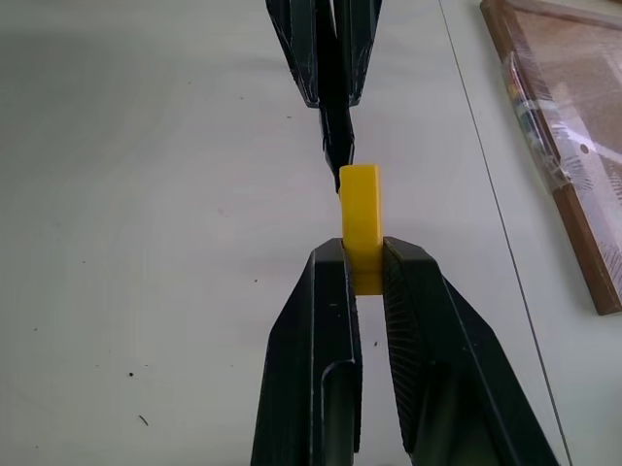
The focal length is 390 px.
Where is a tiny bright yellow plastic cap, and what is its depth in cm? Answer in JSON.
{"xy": [358, 216], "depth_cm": 9.6}
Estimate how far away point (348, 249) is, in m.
0.095
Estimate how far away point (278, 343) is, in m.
0.065
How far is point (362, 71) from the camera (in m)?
0.118
